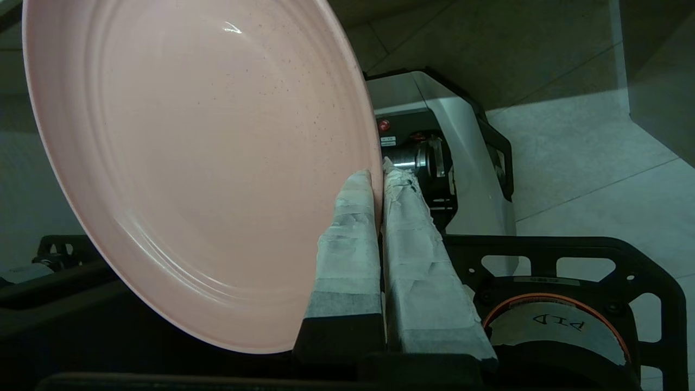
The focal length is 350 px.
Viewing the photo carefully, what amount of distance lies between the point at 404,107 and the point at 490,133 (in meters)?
0.227

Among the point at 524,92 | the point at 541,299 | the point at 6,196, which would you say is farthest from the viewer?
the point at 524,92

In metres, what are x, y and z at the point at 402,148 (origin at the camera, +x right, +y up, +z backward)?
(0.153, 0.144, -0.997)

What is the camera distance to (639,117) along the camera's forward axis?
82.2 centimetres

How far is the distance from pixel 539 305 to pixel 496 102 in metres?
0.962

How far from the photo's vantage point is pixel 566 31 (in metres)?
0.908

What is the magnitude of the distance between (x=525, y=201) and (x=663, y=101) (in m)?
0.529

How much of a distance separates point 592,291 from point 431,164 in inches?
30.55

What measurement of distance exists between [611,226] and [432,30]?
0.817 m

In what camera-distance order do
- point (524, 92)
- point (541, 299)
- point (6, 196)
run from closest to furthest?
point (541, 299)
point (6, 196)
point (524, 92)

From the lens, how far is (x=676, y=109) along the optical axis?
593 mm

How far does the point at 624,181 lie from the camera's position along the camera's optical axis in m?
0.999

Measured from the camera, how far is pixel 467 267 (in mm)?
278

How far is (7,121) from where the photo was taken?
0.822 metres

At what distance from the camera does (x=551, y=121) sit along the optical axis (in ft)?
3.320

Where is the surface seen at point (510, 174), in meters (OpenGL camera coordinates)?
(0.434, 0.067, -0.936)

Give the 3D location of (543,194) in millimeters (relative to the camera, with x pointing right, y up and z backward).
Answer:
(623, 15, -1109)

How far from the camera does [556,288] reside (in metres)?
0.241

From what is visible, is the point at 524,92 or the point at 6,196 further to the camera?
the point at 524,92

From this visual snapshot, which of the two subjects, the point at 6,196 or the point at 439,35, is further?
the point at 439,35

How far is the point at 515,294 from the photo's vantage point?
0.250 m

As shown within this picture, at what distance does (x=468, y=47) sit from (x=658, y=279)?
37.44 inches
